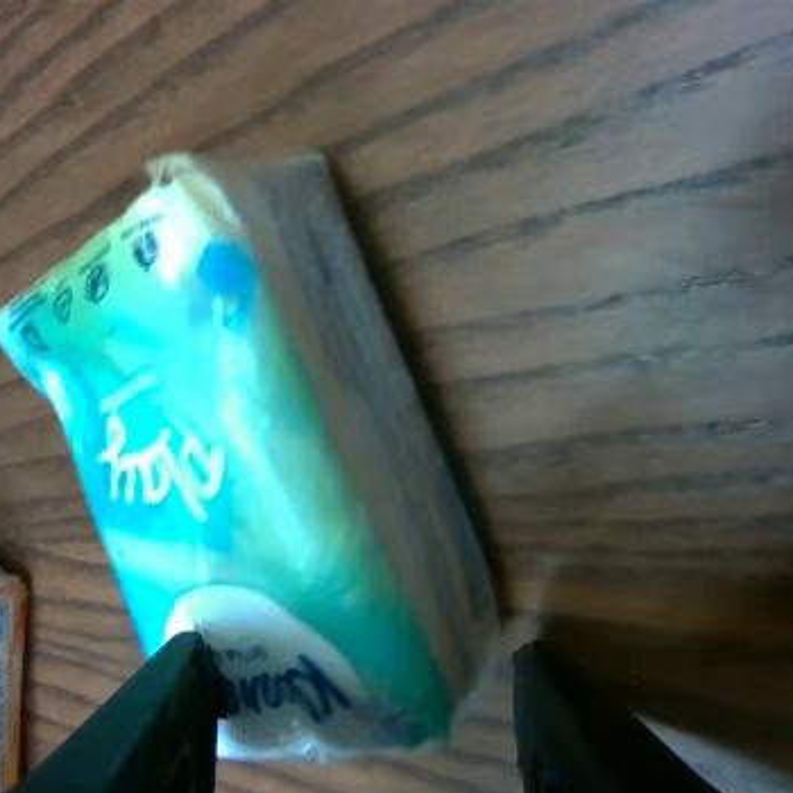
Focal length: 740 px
**Question:** The teal packet at (x=198, y=340) — depth?
(A) 5 cm
(B) 8 cm
**Answer:** B

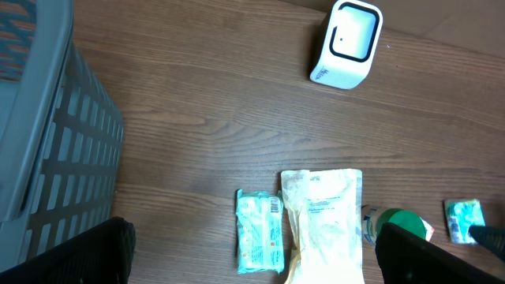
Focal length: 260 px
**Question:** The grey basket at (x=61, y=119) — depth?
(A) 9 cm
(B) 37 cm
(C) 18 cm
**Answer:** C

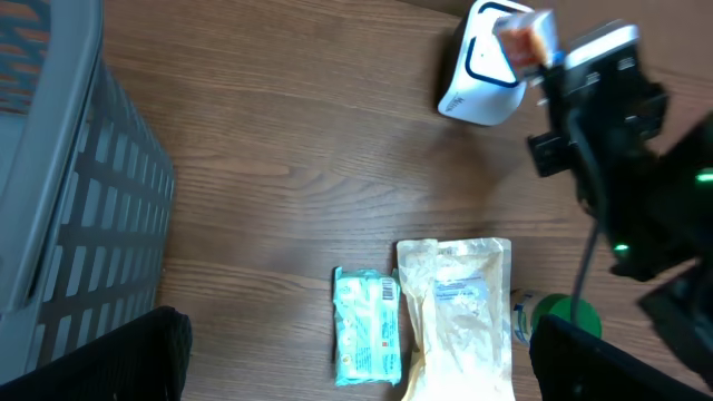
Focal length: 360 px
**Question:** The beige pouch at (x=453, y=272) — depth?
(A) 42 cm
(B) 23 cm
(C) 7 cm
(D) 12 cm
**Answer:** A

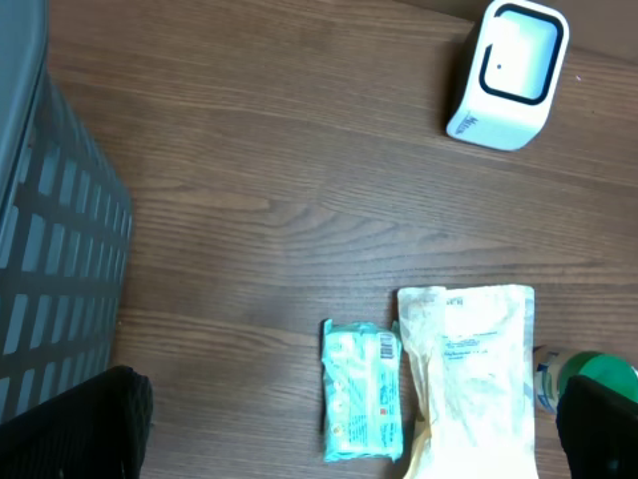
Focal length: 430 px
**Question:** The white barcode scanner at (x=516, y=44) — depth?
(A) 23 cm
(B) 41 cm
(C) 73 cm
**Answer:** B

